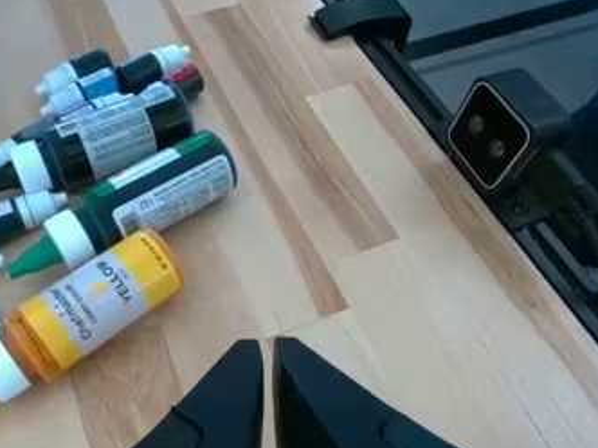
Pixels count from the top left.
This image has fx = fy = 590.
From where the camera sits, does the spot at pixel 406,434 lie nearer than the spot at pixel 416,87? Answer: yes
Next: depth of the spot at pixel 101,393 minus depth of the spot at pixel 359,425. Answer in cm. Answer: 17.5 centimeters
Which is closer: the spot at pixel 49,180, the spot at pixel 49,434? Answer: the spot at pixel 49,434
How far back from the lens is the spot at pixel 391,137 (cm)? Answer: 35.4 centimeters
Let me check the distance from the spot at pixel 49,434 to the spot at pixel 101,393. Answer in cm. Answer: 2.8 centimeters
